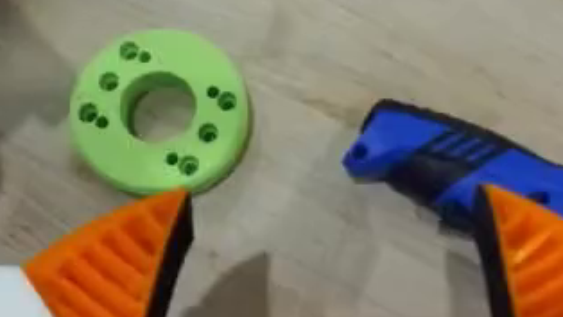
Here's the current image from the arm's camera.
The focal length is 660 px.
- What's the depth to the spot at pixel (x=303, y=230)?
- 0.335m.
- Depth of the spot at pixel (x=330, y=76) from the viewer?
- 0.358m.
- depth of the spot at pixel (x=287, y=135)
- 0.349m.
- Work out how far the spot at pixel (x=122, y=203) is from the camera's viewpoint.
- 0.339m.
